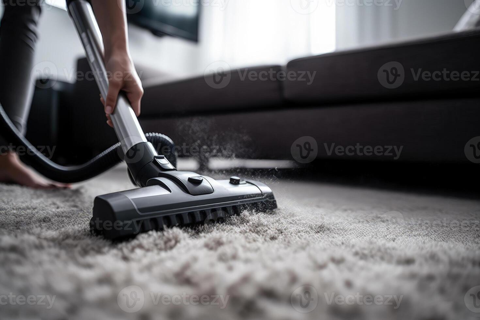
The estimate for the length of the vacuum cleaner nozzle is 28.0 centimeters.
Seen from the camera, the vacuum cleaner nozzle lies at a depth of 56.7 centimeters.
